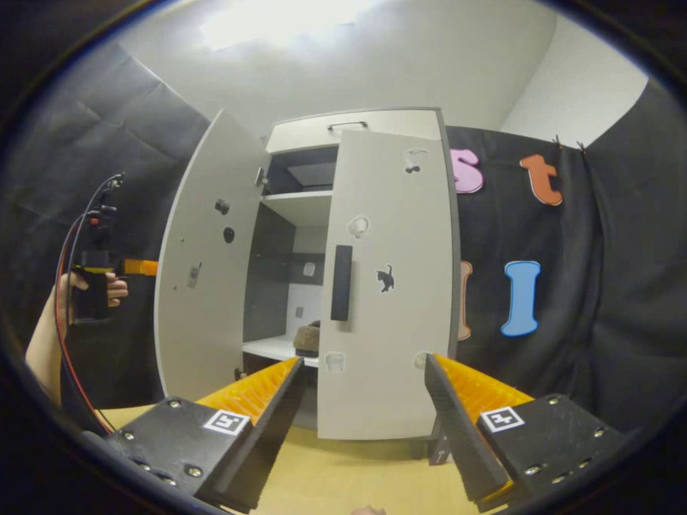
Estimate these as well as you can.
I want to know how far the spot at pixel (400, 123) is from the camera. Measure in centimetres. Leave out the unit.
58.6

How far away does the spot at pixel (345, 153) sit from the point where this was shot (centimetres)? Leave out the unit.
50.3

Report the point-to-point distance between the spot at pixel (367, 98) and the spot at pixel (345, 153). Measure in centimetres. Leave out the unit.
169.8

